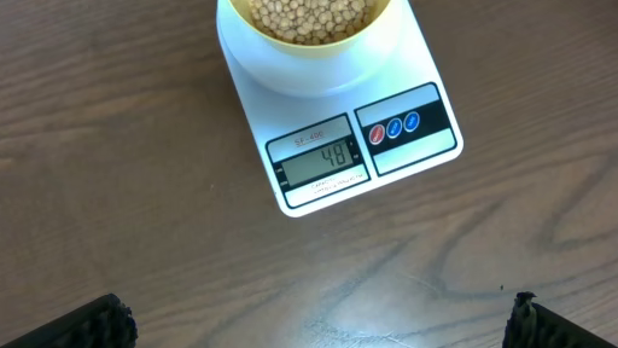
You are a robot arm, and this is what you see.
The display seen at (322, 160) sits 30 centimetres from the camera.
The spot at pixel (563, 177) sits 31 centimetres from the camera.
The spot at pixel (198, 23) sits 34 centimetres from the camera.
The spot at pixel (28, 145) sits 33 centimetres from the camera.
The spot at pixel (81, 12) sits 35 centimetres from the camera.
The spot at pixel (534, 100) sits 32 centimetres from the camera.
